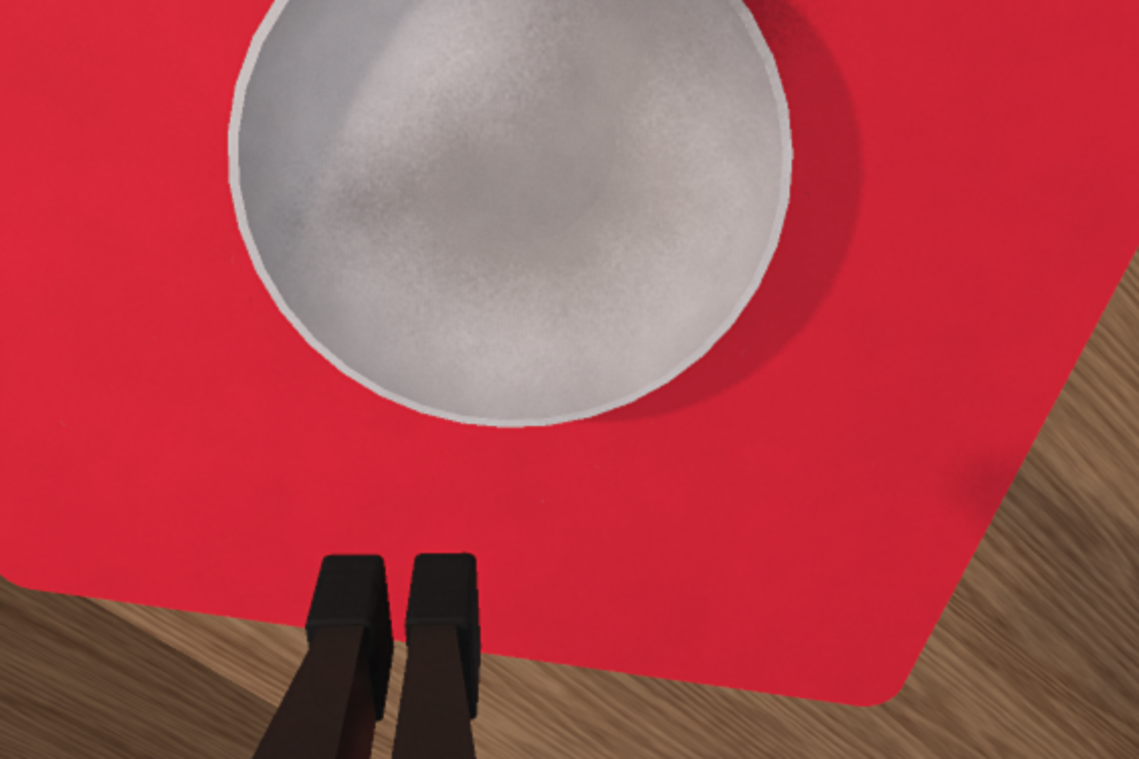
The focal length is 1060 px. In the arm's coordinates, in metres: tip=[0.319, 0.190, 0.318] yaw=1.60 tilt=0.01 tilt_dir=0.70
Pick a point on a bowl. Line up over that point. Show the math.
Bowl: pixel (509, 164)
Spot straight below the gripper: (472, 124)
Offset right in the image ~ 0.013 m
Offset up in the image ~ -0.014 m
Image right, in the arm's axes = (cos(yaw), sin(yaw)) = (cos(1.60), sin(1.60)) = (-0.029, 1.000)
Image up, in the arm's axes = (-sin(yaw), cos(yaw)) = (-1.000, -0.029)
Move = offset right * image right + offset up * image up = 0.013 * (-0.029, 1.000) + (-0.014) * (-1.000, -0.029) = (0.014, 0.013) m
New position = tip + move = (0.319, 0.190) + (0.014, 0.013) = (0.333, 0.203) m
Length of the move = sqrt(0.014**2 + 0.013**2) = 0.019 m
Lined up to begin with (within 0.02 m)? 0.019 < 0.02, so yes
